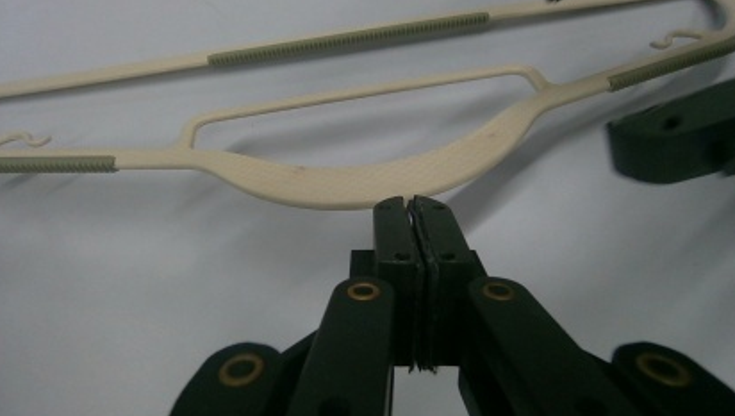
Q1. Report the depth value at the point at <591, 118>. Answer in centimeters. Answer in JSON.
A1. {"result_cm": 18.9}

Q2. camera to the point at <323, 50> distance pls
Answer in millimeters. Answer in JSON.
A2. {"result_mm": 211}

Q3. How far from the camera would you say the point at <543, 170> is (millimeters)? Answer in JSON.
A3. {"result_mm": 179}

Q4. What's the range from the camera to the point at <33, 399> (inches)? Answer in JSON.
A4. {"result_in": 5.9}

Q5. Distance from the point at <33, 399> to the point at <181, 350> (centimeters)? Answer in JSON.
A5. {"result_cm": 5.7}

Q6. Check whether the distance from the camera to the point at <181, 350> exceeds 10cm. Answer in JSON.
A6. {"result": true}

